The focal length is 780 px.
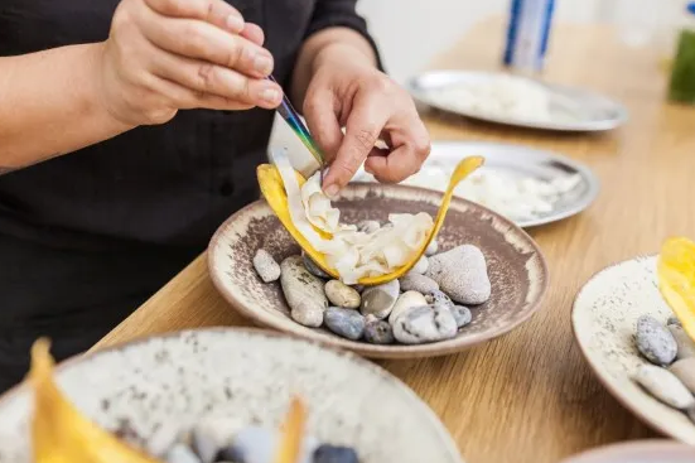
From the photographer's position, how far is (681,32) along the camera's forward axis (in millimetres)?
1273

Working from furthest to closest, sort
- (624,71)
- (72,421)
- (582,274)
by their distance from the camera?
(624,71) → (582,274) → (72,421)

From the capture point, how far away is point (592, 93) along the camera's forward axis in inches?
47.7

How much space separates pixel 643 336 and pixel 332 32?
1.87 feet

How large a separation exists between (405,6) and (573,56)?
3.01 ft

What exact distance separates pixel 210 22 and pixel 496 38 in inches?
49.4

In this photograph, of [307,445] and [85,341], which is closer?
[307,445]

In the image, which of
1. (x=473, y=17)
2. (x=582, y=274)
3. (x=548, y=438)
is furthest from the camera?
(x=473, y=17)

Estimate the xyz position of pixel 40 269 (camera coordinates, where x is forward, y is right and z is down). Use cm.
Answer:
(82, -32, 4)

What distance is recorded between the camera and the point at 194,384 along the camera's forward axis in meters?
0.40

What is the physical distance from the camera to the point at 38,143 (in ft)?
1.99

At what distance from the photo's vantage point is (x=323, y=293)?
0.56m

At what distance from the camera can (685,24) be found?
4.28ft

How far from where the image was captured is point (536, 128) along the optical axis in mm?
1065

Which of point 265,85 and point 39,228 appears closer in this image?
point 265,85

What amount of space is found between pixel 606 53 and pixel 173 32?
129cm

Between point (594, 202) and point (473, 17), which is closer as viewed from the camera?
point (594, 202)

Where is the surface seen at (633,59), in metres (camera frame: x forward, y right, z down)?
(1.55, 0.57, -0.34)

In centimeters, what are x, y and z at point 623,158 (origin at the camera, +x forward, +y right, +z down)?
(100, 36, -9)

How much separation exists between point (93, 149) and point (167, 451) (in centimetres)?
50

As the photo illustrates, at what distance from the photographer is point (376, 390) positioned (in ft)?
1.30

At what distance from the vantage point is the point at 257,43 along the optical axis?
0.51 m

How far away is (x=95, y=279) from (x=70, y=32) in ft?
0.86
